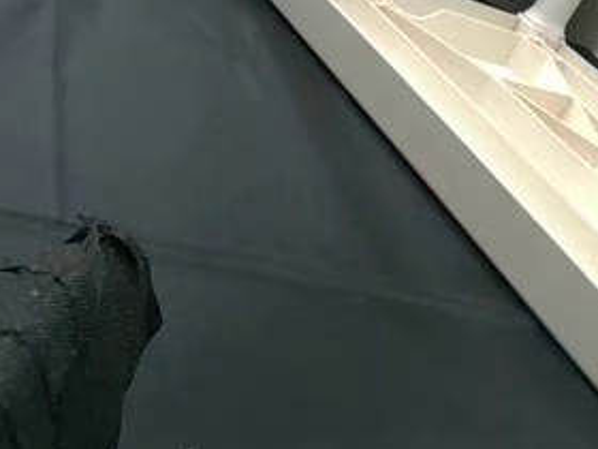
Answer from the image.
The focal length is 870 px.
In the actual world, the point at (28,95) is how far from the point at (511,317)?
24.3 cm
Estimate the distance that separates the point at (426,110) and the point at (268,302).
21.1 cm
How far is the point at (146,24) from me, looking through this camera?
49.2 cm
Guess how far the point at (37,16) is from the lens.
43.8 cm
Tell me the distance from the viewpoint to the point at (426,110).
50.4 cm
